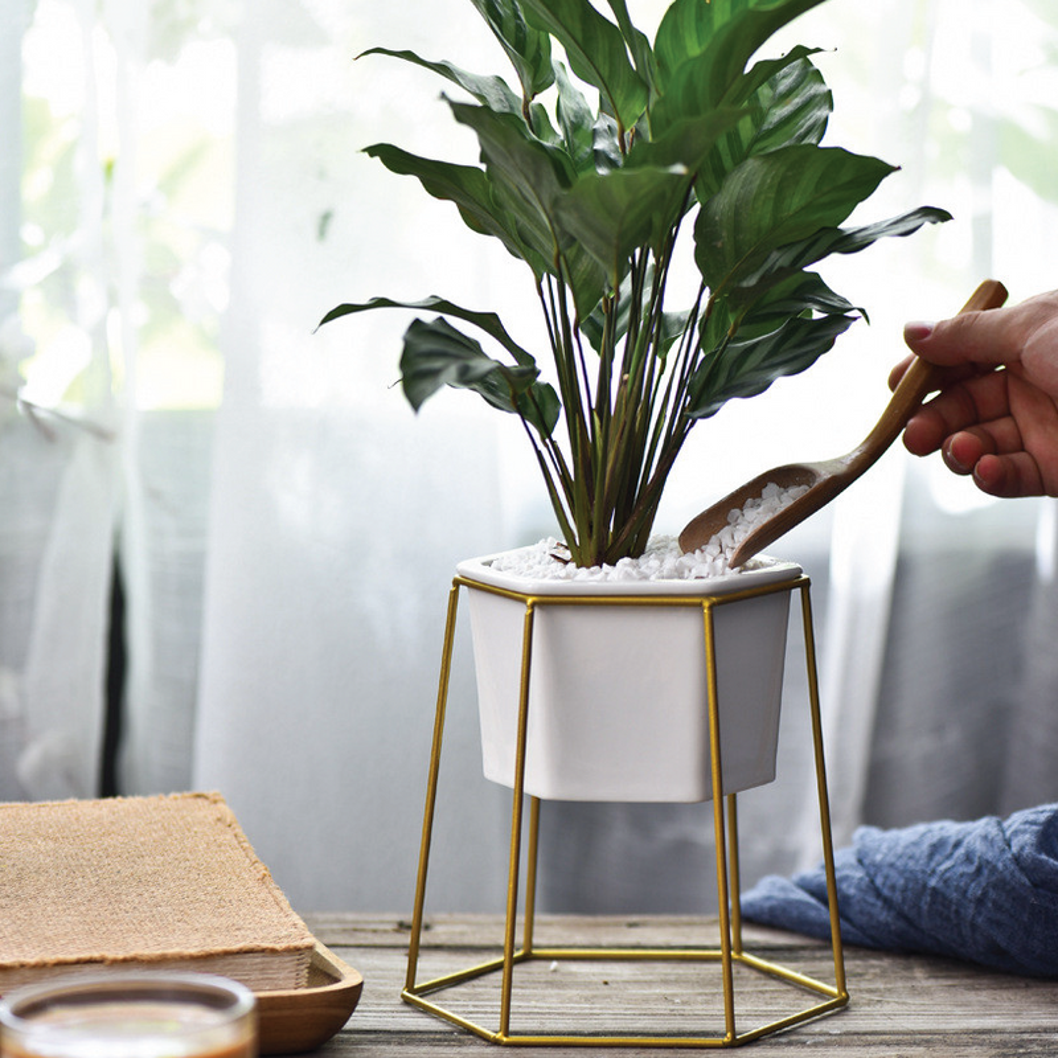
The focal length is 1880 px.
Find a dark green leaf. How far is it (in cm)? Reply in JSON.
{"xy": [446, 308], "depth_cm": 76.8}
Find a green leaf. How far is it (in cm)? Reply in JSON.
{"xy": [841, 241], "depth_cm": 77.8}
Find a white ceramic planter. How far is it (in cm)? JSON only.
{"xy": [630, 685], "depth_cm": 78.0}
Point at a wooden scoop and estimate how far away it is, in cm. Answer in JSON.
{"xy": [828, 470], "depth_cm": 82.1}
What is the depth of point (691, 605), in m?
0.764
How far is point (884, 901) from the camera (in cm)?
89.5
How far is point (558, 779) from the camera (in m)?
0.784
